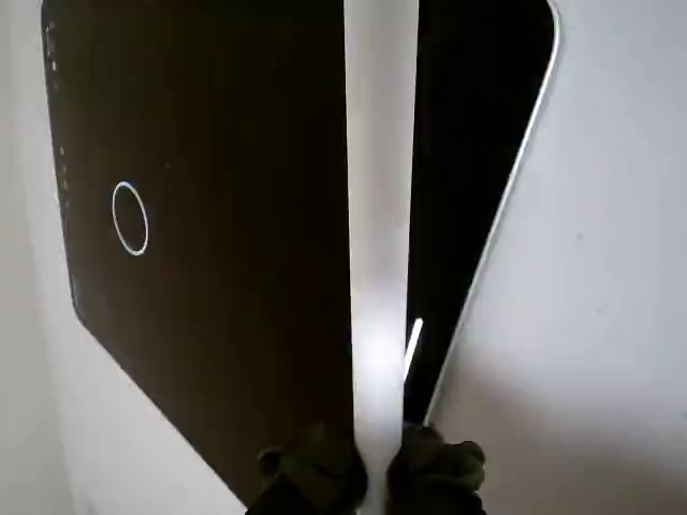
Is the spot at (609, 150) at less than 3 centimeters from the camera?
a. No
b. Yes
a

Is the spot at (611, 181) at less than 10 centimeters from the camera?
a. No
b. Yes
b

Is the spot at (615, 201) at less than 5.9 centimeters from the camera?
a. Yes
b. No
b

What is the distance between the spot at (611, 181) and the spot at (615, 201), measured point to point?
0.4 centimeters

